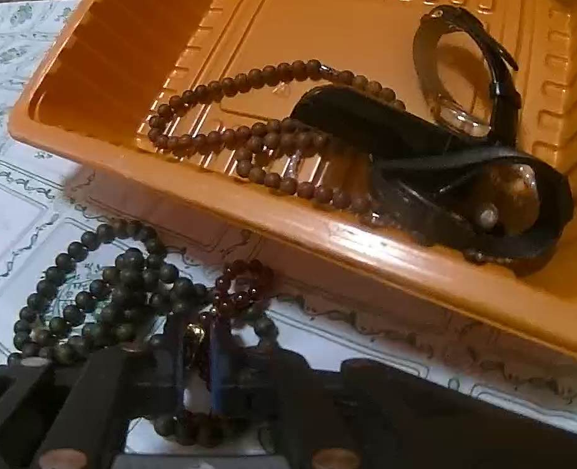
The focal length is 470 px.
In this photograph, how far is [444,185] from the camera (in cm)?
14.9

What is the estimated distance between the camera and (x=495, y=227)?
0.502ft

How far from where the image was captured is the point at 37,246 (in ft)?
0.67

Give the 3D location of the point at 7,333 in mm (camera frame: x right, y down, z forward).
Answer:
(-120, 45, 173)

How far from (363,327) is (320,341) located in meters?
0.02

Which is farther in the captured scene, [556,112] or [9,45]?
[9,45]

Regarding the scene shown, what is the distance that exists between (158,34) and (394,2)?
0.13 metres

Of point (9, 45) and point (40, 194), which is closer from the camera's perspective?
point (40, 194)

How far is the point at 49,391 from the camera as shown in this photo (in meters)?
0.08

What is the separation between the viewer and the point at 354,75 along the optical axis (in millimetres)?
204

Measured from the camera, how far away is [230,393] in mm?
92

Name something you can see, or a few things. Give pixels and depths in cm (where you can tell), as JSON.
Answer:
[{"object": "dark green bead necklace", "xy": [113, 293]}, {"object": "orange tray", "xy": [113, 94], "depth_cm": 22.8}, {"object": "dark red bead bracelet", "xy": [238, 285]}]

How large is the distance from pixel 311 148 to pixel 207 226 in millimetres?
56

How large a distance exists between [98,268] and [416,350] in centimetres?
13.5

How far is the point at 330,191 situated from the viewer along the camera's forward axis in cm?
18.4

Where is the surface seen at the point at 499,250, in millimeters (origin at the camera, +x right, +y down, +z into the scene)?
(71, 6, 145)

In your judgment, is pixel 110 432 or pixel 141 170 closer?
pixel 110 432

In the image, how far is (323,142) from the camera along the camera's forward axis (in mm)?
195
